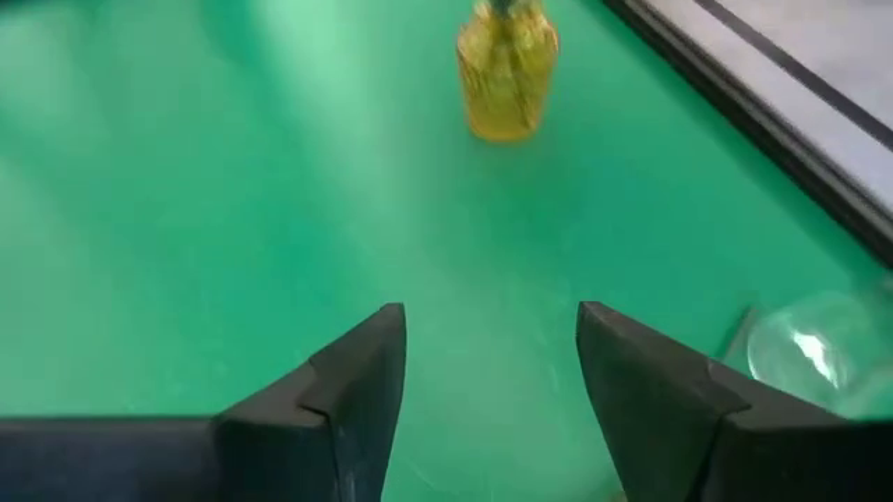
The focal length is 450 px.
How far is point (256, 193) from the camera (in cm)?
36.2
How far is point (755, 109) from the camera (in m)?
0.352
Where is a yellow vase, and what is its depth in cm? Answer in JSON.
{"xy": [505, 84], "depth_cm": 31.7}
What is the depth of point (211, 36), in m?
0.469
